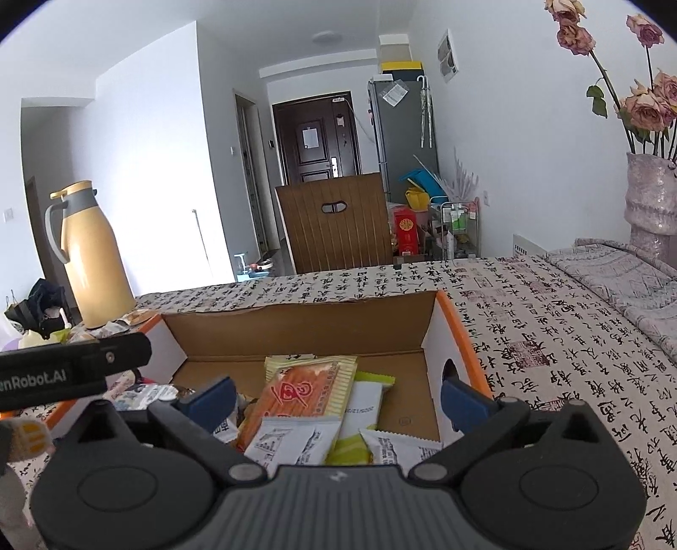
Guess how far the long orange packet at (296, 394) is from the lens.
a) 1.7 feet
b) 0.8 feet
c) 3.6 feet
d) 7.5 feet
b
depth of the spot at pixel (439, 143) relative to the green-and-white packet at (360, 406), how much more
a) 3.7 feet
b) 1.9 feet
c) 13.7 feet
d) 7.2 feet
d
Depth of the spot at pixel (253, 215) from the viewer?
a) 33.8 feet
b) 19.1 feet
c) 6.1 feet
d) 10.8 feet
d
Estimate the camera's range to the spot at pixel (309, 433).
a) 1.8 feet
b) 1.1 feet
c) 0.6 feet
c
